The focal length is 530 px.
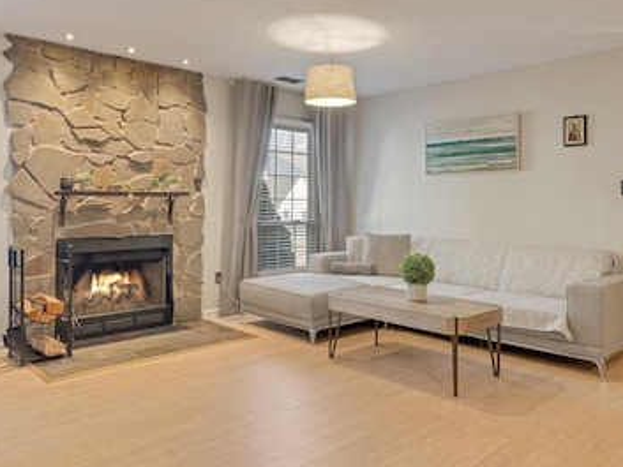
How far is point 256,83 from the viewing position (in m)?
5.78

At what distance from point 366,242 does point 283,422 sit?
301 centimetres

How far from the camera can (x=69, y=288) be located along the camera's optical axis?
4518 mm

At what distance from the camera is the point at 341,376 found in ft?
12.6

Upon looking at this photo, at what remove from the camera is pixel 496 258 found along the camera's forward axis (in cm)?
492

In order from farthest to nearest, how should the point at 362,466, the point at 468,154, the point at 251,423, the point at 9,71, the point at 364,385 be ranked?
the point at 468,154, the point at 9,71, the point at 364,385, the point at 251,423, the point at 362,466

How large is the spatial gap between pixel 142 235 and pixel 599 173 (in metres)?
4.23

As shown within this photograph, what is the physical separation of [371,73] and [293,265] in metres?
2.51

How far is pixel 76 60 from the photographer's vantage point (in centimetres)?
473

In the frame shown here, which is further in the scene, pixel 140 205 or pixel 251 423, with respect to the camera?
pixel 140 205

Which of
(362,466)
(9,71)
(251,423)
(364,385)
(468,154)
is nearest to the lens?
(362,466)

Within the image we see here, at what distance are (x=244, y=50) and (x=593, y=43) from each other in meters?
2.97

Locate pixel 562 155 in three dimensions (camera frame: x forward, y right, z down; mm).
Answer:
(4641, 2313, -716)

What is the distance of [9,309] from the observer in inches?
180

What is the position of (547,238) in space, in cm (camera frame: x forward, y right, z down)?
(479, 223, 5)

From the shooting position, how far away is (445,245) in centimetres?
535

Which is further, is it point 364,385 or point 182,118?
point 182,118

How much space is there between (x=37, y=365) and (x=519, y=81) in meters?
4.78

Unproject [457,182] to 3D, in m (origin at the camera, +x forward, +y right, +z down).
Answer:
(5.53, 1.58, -0.55)

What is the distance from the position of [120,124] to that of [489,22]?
3.39 metres

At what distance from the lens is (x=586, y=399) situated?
326 centimetres

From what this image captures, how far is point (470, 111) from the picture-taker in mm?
5358
